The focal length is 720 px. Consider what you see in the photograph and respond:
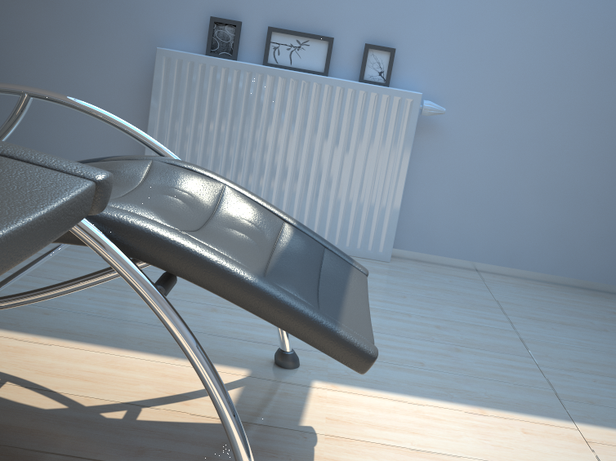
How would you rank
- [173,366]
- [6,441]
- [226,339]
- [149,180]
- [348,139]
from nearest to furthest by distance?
[6,441] < [149,180] < [173,366] < [226,339] < [348,139]

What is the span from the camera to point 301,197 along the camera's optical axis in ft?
11.0

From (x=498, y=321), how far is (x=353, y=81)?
1231mm

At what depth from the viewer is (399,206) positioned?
333 cm

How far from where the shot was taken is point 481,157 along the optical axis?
3.39m

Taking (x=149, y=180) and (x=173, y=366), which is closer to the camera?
(x=149, y=180)

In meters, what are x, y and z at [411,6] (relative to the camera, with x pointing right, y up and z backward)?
(0.47, 1.02, -3.25)

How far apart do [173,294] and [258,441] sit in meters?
0.95

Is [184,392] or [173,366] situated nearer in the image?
[184,392]

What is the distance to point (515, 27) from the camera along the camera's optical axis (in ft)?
10.7

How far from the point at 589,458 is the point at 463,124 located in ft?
6.12

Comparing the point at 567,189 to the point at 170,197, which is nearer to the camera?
the point at 170,197

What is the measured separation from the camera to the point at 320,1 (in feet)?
10.7

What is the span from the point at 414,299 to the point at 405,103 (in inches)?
35.9

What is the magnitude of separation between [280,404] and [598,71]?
2310 mm

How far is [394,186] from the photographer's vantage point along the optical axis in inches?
131

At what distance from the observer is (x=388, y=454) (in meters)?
1.71

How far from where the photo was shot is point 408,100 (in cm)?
323

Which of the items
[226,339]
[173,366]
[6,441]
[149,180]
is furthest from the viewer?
[226,339]

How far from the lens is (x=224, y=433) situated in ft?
5.55

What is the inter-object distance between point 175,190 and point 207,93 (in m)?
1.64

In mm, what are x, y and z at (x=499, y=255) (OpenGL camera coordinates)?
(933, -123, -3495)

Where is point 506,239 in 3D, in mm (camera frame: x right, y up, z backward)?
(963, -43, -3474)
